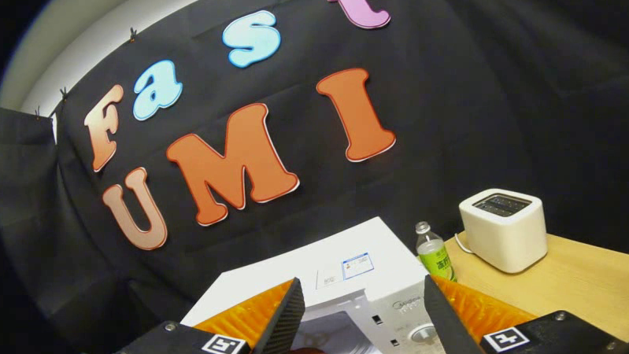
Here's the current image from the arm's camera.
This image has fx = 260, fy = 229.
Is point (287, 140) less than 34 cm out from the lens?
no

Estimate how far from the lens point (409, 259) is. (in cm) Tell me briefly.
The camera is 29.4 cm from point (409, 259).

Estimate the camera's range to point (268, 119). (in cm) Tell me briefly.
Roughly 70.4 cm from the viewpoint.

Please report the distance between the lens and point (513, 211). (in cm) Tell me briefly.
37.7 cm from the camera.

Not the pixel distance, the real one: how far is point (185, 261) from point (287, 140), in cm? Tell me briefly.
approx 60.3 cm

Taking depth into account, what's the distance between point (409, 259) and point (528, 321), in cm? Tell me briefly.
It comes to 24.7 cm.

